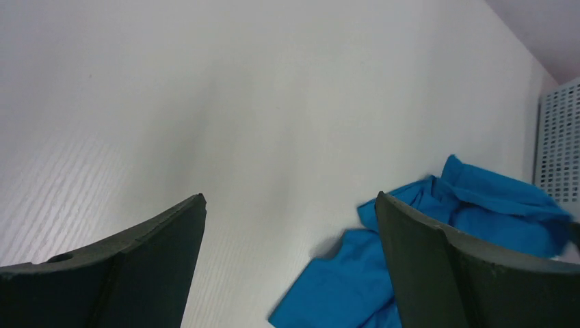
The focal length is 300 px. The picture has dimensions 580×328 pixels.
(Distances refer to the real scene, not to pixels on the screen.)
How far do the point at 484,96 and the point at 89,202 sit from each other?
0.63 m

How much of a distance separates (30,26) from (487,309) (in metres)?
0.33

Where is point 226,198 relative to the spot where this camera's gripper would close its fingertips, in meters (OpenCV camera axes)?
(-0.067, 0.015, 0.149)

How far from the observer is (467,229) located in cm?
42.2

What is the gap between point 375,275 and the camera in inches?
14.85

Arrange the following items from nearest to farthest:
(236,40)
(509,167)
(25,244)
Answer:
(25,244) < (236,40) < (509,167)

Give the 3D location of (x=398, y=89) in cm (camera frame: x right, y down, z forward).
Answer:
(15.2, -11.1, 43.4)

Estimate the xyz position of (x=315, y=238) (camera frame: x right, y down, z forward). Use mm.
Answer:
(24, 85, 347)

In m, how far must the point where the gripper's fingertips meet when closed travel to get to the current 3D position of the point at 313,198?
0.20

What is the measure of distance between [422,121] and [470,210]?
15.0 cm

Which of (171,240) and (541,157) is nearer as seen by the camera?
(171,240)

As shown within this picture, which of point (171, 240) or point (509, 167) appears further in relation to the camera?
point (509, 167)

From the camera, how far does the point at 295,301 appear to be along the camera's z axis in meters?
0.33

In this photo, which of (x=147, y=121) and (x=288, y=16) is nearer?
(x=147, y=121)

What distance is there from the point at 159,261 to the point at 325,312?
29.4cm

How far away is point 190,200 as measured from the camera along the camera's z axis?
0.430ft

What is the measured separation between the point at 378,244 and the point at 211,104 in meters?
0.26

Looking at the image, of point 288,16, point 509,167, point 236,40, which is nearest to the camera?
point 236,40

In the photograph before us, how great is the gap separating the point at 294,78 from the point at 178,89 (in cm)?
13.2

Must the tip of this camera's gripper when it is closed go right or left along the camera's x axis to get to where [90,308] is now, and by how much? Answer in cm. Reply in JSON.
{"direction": "left", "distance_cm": 4.3}

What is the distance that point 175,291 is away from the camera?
0.11 meters

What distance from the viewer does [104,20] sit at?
0.26 meters

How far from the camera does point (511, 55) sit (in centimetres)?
61.7

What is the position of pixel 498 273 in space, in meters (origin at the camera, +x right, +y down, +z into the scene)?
(0.042, 0.023, 0.061)

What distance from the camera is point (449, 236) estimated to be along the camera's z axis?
0.09 m

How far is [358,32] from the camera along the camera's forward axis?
15.90 inches

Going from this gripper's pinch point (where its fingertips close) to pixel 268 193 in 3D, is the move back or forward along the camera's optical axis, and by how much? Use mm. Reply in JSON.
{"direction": "forward", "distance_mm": 172}
